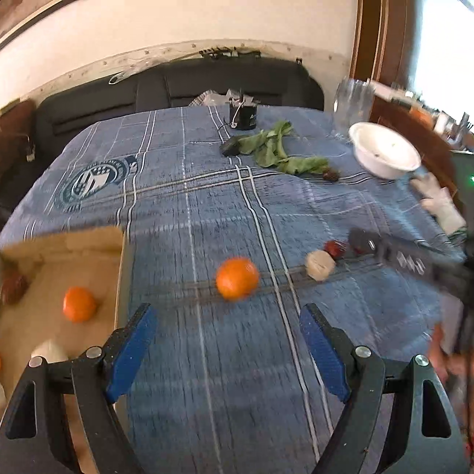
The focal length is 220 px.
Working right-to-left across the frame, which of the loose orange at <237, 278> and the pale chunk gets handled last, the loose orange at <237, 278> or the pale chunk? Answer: The loose orange
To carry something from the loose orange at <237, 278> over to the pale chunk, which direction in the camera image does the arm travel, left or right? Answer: Right
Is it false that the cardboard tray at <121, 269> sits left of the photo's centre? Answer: No
